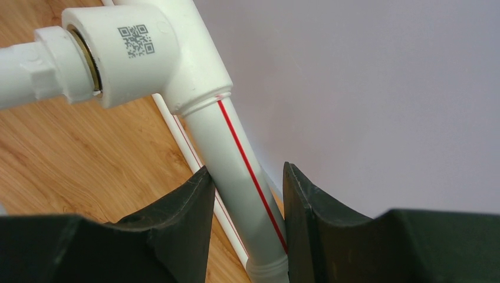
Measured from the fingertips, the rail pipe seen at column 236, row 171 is 0.032 m away.
